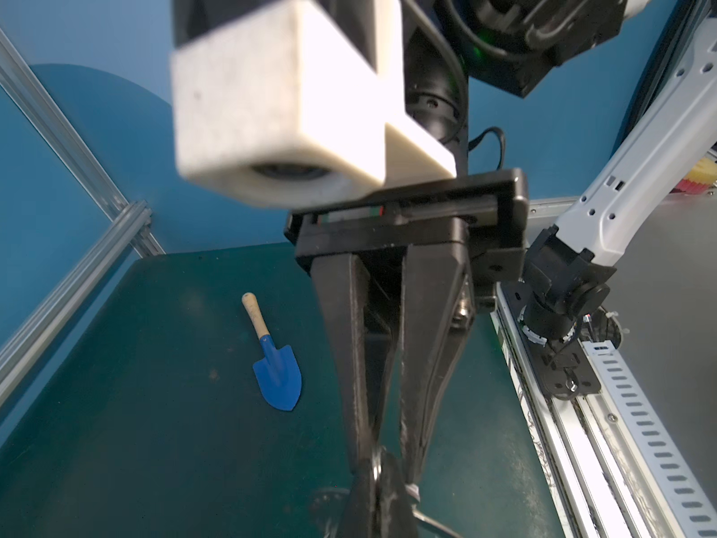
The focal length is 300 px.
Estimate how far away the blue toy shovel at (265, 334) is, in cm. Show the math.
Real size ≈ 19.7 cm
Opposite edges: (251, 292), (290, 410)
Size in pixels = √((290 - 251)² + (410 - 292)²) = 124 px
Depth = focal length · real size / size in pixels = 300 · 19.7 / 124 = 47.7 cm
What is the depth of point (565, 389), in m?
0.379
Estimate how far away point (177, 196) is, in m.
0.607
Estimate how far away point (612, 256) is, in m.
0.316
